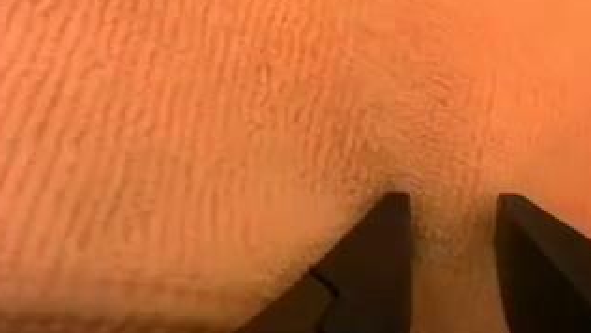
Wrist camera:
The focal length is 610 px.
the surface at [580, 214] depth (from camera) (millimeters): 106
depth at the surface at [477, 320] (millimeters): 104
lens-to-surface at [403, 191] distance (millimeters): 103
the surface at [444, 161] depth estimate (millimeters): 105
the surface at [77, 169] observed depth (millimeters): 94
the surface at [217, 60] depth (millimeters): 101
estimated depth of the surface at [283, 45] (millimeters): 103
